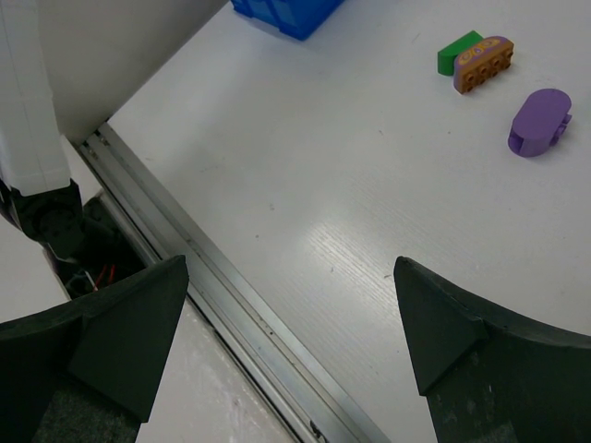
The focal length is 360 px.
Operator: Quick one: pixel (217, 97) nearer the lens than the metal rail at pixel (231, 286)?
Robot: No
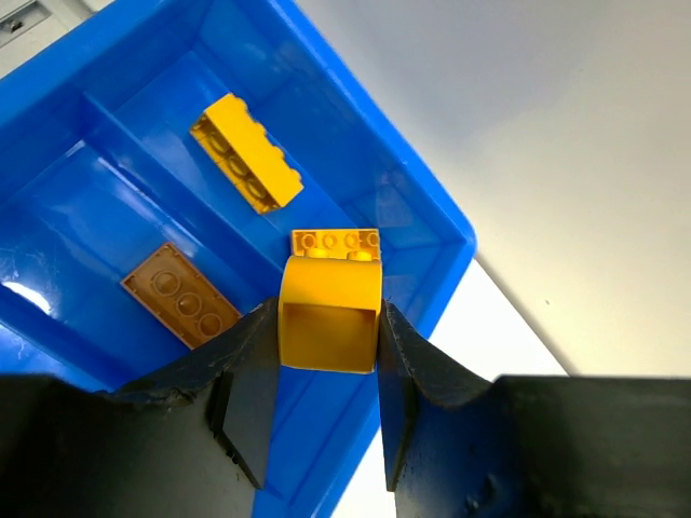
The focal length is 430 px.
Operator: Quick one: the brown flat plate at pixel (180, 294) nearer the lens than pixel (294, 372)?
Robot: Yes
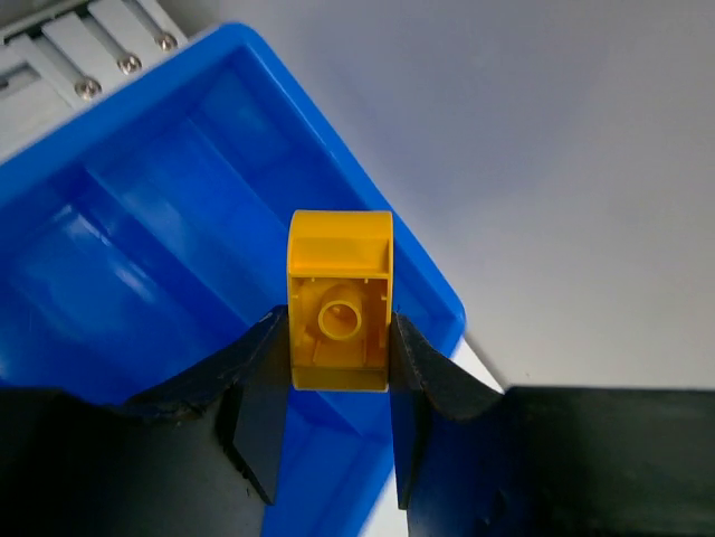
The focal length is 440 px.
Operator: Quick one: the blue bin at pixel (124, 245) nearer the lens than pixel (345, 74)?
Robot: Yes
